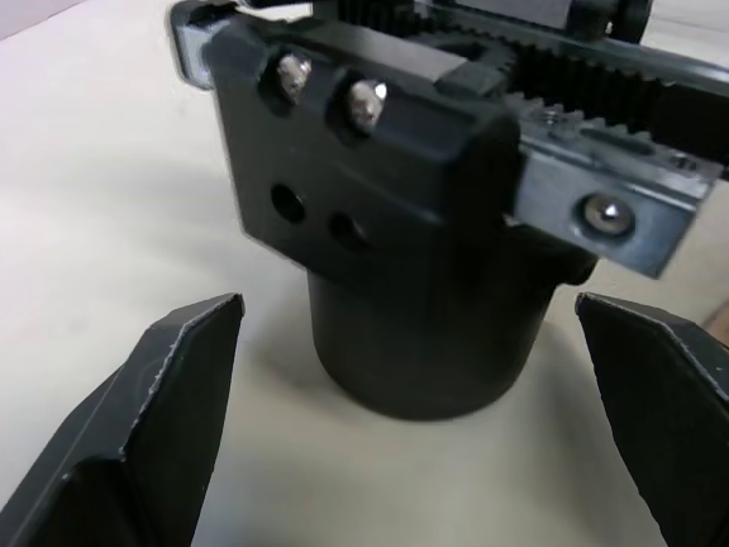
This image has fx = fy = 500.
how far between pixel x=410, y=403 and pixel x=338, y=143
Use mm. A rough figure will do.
Around 52 millimeters

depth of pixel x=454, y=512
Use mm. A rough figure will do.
Around 86 millimeters

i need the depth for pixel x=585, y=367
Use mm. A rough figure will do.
Around 105 millimeters

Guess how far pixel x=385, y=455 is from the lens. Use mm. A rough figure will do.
Around 93 millimeters

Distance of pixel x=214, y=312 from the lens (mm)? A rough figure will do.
Around 78 millimeters

